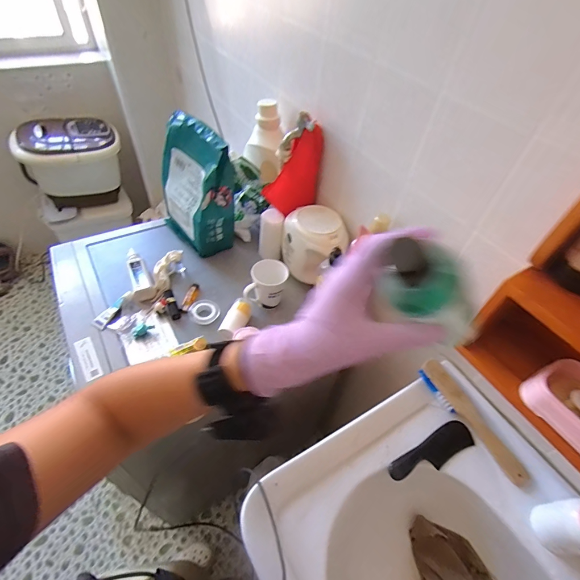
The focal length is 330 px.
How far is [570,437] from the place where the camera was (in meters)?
0.40

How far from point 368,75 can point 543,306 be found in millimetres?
479

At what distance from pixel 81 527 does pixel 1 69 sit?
1.92m

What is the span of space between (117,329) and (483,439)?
0.76 meters

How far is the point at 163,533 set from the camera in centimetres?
117.7

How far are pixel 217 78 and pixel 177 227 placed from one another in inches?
21.04

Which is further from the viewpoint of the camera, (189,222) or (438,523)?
(189,222)

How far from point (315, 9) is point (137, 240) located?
69.7 centimetres

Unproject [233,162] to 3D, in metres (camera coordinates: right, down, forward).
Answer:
(-0.156, -0.355, 0.932)

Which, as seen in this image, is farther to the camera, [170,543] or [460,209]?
[170,543]

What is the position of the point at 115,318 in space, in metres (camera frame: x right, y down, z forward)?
(-0.392, 0.065, 0.753)

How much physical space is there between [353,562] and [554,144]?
720 millimetres

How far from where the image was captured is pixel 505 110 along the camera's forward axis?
1.435ft

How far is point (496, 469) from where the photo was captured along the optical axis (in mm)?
578

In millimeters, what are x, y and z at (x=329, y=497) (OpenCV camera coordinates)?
(63, 331, 534)

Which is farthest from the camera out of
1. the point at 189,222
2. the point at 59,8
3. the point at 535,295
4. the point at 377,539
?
the point at 59,8

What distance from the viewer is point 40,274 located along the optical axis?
186.9 cm

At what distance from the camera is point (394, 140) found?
1.973 feet

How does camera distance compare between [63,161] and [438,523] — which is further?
[63,161]

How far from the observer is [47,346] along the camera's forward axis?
5.191 ft

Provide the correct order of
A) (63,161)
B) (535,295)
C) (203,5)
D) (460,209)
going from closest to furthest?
1. (535,295)
2. (460,209)
3. (203,5)
4. (63,161)

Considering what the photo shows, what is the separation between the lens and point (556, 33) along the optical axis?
0.37 meters

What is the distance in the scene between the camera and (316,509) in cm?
52.2
